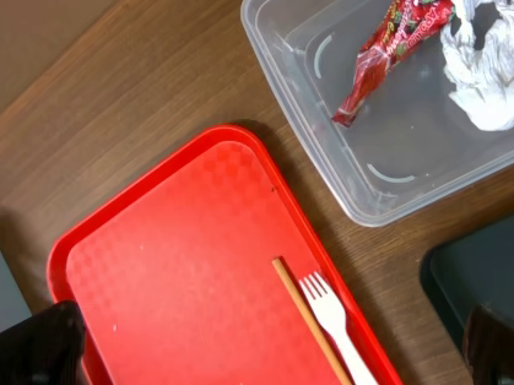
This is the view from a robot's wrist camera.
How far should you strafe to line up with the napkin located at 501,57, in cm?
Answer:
Probably 16.4 cm to the right.
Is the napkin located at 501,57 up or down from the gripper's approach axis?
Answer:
You'd move up.
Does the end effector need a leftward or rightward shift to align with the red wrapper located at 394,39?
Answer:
Confirmed: right.
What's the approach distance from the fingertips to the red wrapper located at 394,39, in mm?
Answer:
That'd be 273 mm.
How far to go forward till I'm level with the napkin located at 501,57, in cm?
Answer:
22.6 cm from the fingertips.
